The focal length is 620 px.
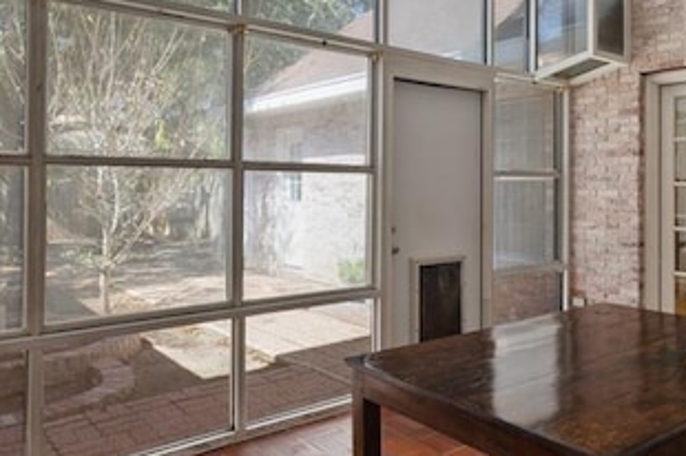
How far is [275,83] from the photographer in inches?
135

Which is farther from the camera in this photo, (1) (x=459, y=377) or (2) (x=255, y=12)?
(2) (x=255, y=12)

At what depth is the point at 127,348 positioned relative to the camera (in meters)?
3.13

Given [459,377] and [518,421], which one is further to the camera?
[459,377]

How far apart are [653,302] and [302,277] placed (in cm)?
275

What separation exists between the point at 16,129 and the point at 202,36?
95 centimetres

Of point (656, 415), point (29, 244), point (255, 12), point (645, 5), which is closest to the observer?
point (656, 415)

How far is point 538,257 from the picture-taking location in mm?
4894

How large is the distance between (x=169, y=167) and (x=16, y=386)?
3.70 feet

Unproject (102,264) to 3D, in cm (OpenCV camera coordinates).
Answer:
(-108, 15, 302)

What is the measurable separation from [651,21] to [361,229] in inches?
105

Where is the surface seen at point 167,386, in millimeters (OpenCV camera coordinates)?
(-848, 772, 3275)

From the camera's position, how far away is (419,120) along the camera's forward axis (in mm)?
4075

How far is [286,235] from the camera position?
139 inches

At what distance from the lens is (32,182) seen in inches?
110

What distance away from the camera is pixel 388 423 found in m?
3.53

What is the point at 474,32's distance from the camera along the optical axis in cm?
434

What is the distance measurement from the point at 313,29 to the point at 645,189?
2.73m

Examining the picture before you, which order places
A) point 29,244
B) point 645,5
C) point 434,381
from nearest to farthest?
1. point 434,381
2. point 29,244
3. point 645,5

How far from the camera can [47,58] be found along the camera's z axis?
9.19 ft

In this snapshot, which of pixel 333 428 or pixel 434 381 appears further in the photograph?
pixel 333 428

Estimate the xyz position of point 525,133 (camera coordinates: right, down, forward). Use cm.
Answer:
(147, -75, 477)

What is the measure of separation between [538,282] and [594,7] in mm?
2152
